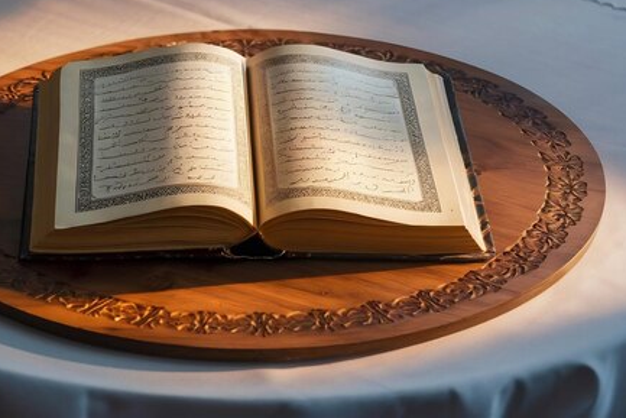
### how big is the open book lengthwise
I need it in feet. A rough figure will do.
About 1 foot, I think.

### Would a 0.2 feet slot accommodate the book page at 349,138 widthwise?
no

